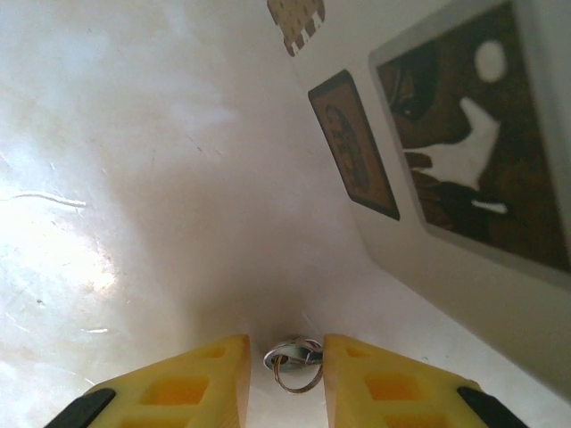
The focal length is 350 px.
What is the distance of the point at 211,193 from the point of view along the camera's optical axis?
0.282 feet

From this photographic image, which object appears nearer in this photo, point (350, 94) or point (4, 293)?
point (350, 94)

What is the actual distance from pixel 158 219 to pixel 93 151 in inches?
0.83

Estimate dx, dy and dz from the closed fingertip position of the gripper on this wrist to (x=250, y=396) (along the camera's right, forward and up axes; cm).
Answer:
(-1.1, 0.6, -1.5)

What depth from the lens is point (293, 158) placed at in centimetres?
8.8

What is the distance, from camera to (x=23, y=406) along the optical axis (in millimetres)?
87

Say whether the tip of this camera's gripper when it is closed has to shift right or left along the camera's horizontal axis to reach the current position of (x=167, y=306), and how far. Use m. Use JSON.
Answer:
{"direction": "left", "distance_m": 0.031}

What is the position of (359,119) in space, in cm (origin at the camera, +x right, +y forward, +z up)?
(1.3, 6.0, 1.7)

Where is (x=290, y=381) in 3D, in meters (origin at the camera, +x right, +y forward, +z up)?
(0.001, 0.100, -0.047)

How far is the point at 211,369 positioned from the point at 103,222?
4.2 cm

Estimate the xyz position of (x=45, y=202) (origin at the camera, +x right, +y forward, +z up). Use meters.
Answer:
(-0.055, 0.079, 0.003)

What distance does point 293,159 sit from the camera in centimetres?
8.8

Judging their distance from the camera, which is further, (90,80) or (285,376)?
(285,376)

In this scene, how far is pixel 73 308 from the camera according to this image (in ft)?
0.28

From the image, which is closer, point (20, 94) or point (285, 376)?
point (20, 94)

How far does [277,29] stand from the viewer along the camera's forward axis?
82 mm

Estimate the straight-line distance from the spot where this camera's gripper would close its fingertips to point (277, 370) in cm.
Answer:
0.7

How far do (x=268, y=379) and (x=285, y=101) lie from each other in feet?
0.25

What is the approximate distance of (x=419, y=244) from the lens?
6.1cm

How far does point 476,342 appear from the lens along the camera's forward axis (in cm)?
11.1

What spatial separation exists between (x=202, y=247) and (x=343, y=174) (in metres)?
0.04

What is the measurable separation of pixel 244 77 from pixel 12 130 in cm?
5.2

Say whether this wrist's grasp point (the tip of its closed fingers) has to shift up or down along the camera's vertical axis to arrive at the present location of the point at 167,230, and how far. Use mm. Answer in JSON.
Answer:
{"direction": "up", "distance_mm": 32}

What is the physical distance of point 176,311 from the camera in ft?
0.30

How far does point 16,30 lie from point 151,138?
33mm
